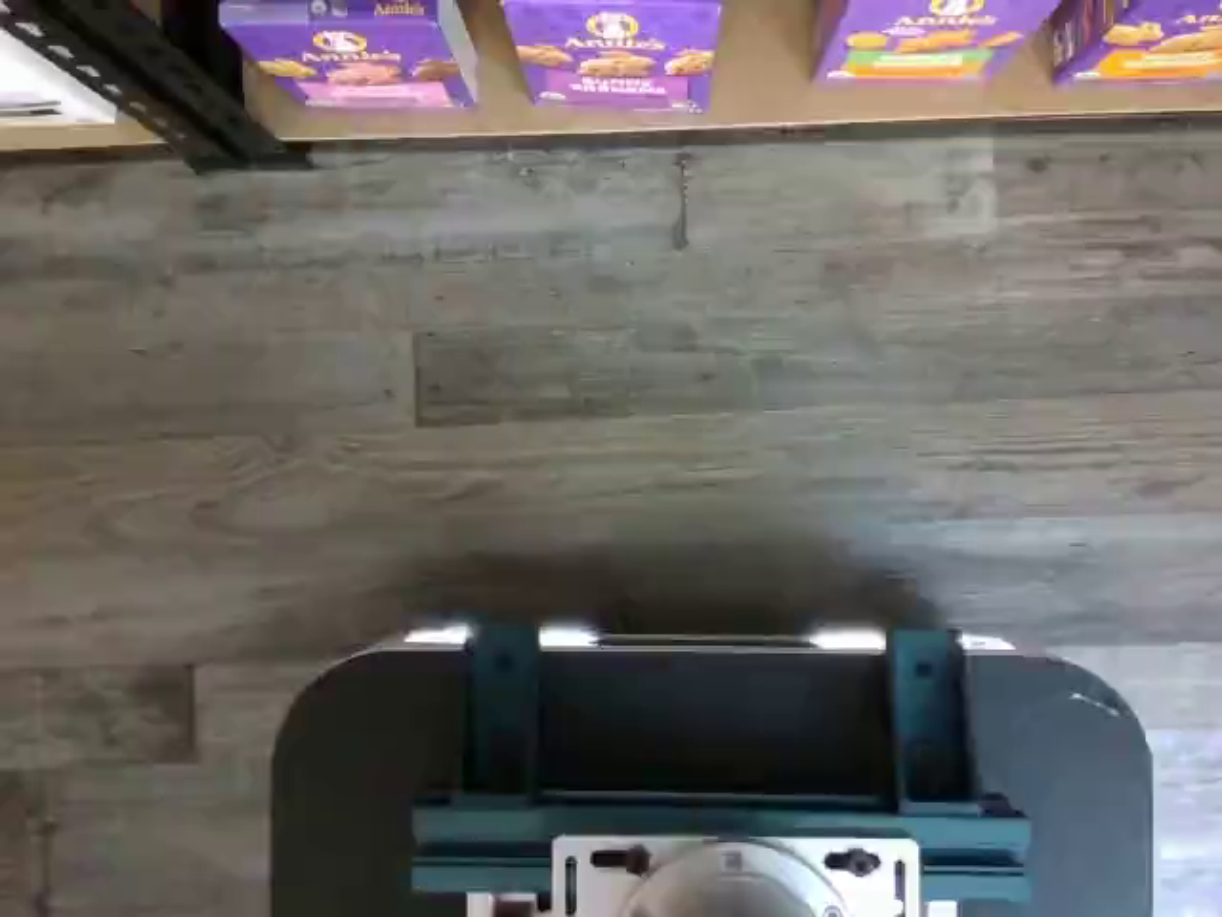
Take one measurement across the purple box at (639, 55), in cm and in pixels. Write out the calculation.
Real size ≈ 13.7 cm
Edges: (518, 55), (713, 55)
Size in the image = 713 - 518 = 195 px
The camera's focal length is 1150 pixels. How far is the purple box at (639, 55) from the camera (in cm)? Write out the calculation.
Distance from the camera = focal length × real size / size in the image = 1150 × 13.7 / 195 = 80.8 cm
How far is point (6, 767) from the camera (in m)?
1.004
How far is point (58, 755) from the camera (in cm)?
100.4
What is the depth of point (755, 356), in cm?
98.8
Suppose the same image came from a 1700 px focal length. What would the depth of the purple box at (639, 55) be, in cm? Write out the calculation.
Distance from the camera = focal length × real size / size in the image = 1700 × 13.7 / 195 = 119.4 cm
